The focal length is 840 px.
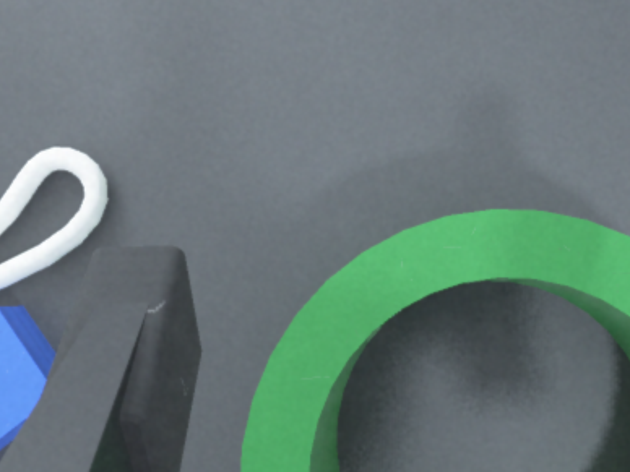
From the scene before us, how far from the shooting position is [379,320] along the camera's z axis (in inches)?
6.38

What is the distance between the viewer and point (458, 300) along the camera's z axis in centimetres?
20.7

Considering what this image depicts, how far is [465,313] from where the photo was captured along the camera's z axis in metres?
0.207

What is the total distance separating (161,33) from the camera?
222 millimetres

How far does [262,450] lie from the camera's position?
0.536ft

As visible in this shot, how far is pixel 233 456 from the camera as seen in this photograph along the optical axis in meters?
0.212

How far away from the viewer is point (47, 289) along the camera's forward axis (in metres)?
0.222

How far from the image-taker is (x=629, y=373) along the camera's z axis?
0.201 m
